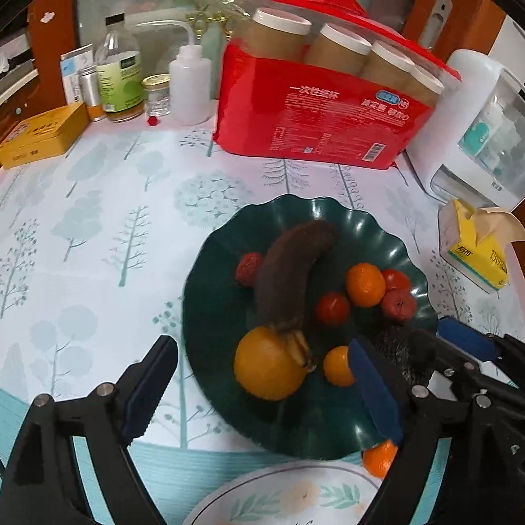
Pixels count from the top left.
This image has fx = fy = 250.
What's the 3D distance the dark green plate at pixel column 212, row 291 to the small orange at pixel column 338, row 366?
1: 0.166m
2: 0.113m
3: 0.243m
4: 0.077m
2: 0.113m
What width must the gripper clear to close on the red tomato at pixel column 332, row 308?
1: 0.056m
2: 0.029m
2: 0.029m
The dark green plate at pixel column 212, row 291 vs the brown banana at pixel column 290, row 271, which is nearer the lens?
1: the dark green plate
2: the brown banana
2: the brown banana
